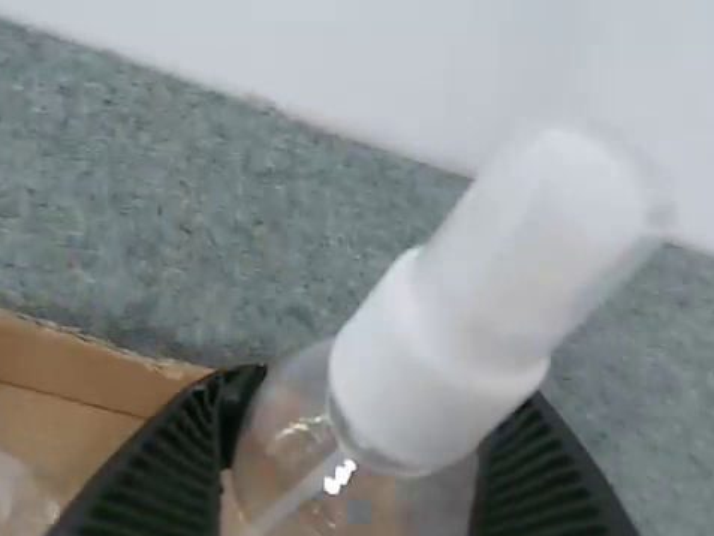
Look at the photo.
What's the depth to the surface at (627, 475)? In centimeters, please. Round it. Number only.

29

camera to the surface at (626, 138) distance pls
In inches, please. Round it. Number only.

12

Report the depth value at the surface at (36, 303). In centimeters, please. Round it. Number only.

26

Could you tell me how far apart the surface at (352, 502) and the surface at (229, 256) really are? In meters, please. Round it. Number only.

0.19

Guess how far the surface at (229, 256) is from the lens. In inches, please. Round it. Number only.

11

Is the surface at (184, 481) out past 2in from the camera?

Yes.

